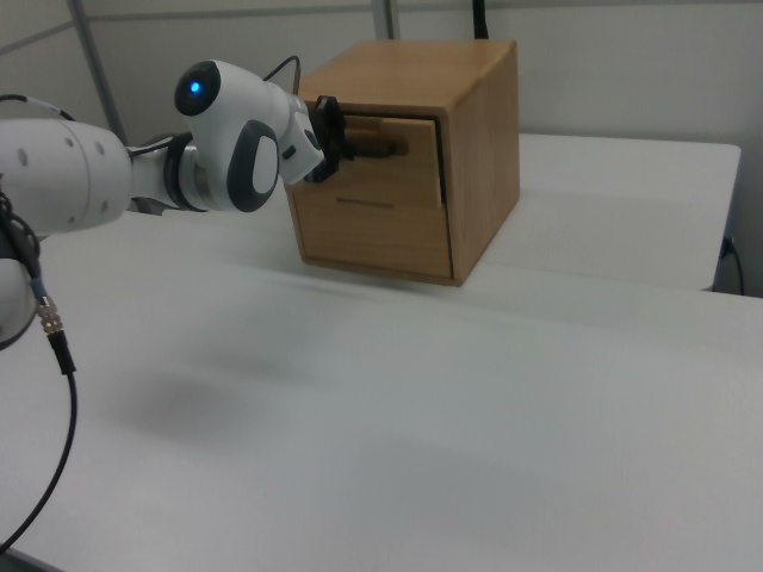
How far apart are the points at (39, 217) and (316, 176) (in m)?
0.498
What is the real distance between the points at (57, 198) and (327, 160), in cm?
53.6
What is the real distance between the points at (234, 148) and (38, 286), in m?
0.339
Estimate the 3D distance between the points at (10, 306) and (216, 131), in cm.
37.0
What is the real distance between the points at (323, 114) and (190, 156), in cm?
25.1
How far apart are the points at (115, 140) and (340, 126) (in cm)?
46.6
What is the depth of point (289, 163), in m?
0.969
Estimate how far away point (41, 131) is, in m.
0.649
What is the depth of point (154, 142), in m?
0.936
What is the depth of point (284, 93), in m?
0.955
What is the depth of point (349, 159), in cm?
115.8
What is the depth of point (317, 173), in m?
1.094
